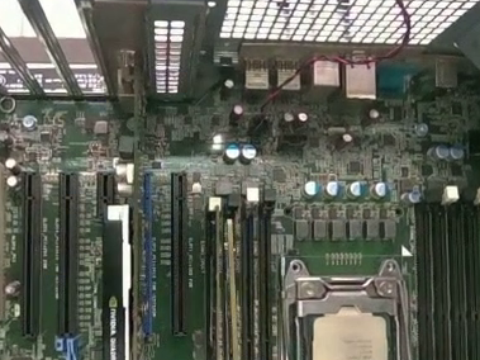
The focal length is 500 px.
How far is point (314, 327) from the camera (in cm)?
28.2
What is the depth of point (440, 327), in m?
0.292
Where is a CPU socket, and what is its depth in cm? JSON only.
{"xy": [350, 350], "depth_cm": 28.3}
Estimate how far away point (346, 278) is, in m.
0.287
